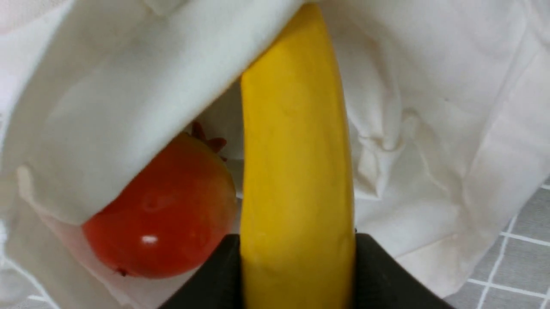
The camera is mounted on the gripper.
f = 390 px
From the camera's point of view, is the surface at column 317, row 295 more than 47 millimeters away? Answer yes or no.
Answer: Yes.
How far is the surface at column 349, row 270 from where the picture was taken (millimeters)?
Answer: I'd say 92 millimeters.
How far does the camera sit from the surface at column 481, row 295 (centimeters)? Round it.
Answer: Approximately 28 centimeters.
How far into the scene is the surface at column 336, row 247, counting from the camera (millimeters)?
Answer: I'd estimate 87 millimeters.
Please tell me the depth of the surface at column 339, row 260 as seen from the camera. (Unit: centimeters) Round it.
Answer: Roughly 9 centimeters.
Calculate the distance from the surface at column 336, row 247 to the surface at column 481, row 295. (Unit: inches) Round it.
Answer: I'd say 10 inches.
